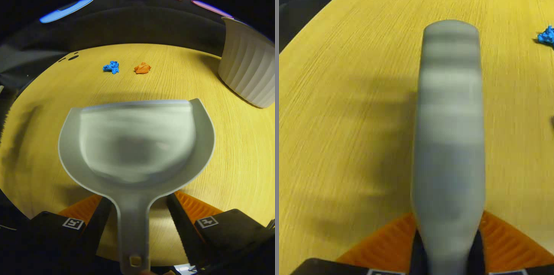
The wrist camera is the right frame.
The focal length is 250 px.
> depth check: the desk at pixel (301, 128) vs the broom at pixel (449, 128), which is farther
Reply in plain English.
Depth comparison of the desk at pixel (301, 128) and the broom at pixel (449, 128): the farther is the desk.
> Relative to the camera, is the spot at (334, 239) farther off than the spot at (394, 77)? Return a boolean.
false
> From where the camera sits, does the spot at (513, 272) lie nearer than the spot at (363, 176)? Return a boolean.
true
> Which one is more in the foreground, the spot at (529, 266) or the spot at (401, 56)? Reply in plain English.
Measured from the camera, the closer of the spot at (529, 266) and the spot at (401, 56) is the spot at (529, 266).
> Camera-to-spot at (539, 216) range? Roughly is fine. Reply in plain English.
The spot at (539, 216) lies at roughly 21 cm from the camera.
